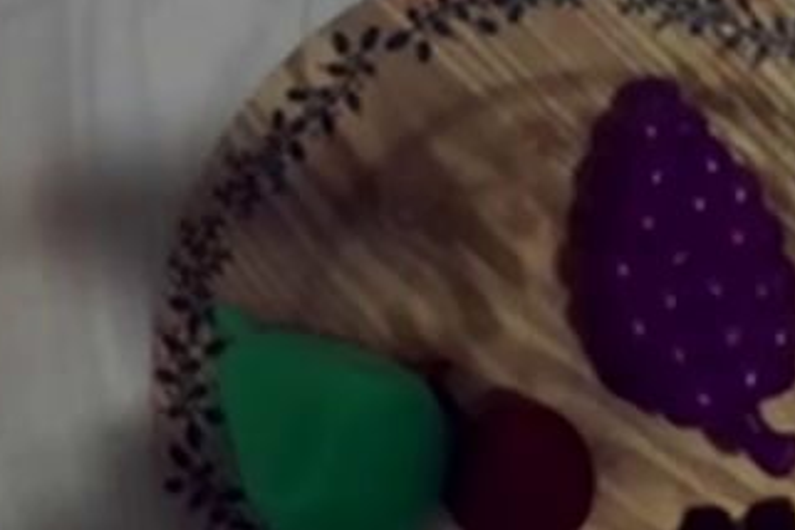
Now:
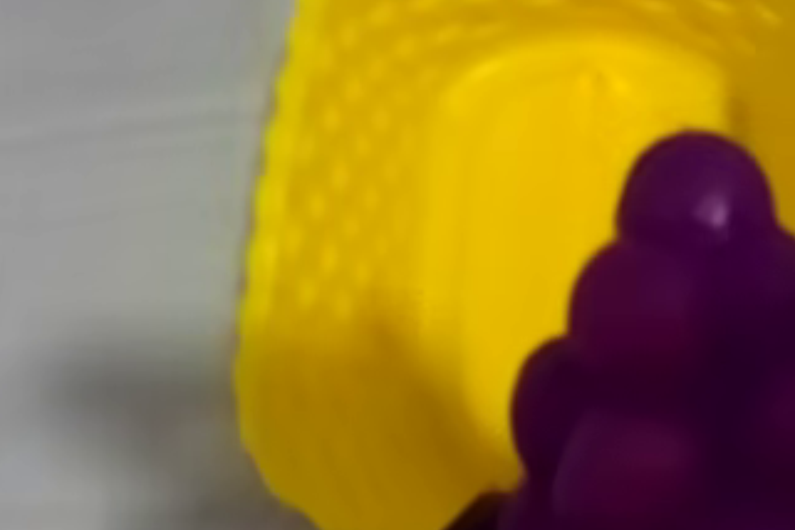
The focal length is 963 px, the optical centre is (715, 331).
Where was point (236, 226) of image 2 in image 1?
out of view
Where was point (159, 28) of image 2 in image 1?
out of view
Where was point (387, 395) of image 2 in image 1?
out of view
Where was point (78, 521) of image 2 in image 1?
out of view
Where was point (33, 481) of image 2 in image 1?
out of view
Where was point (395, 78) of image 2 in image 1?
out of view
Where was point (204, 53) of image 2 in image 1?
out of view
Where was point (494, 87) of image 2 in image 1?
out of view
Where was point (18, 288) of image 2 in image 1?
out of view
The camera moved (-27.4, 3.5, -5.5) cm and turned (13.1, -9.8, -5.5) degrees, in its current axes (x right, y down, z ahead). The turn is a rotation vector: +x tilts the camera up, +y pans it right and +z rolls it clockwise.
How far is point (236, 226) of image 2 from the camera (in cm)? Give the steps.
Same point in image 1: out of view, so can't triangulate
Depth ≈ 36.8 cm
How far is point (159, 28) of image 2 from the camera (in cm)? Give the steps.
Same point in image 1: out of view, so can't triangulate
Depth ≈ 38.4 cm
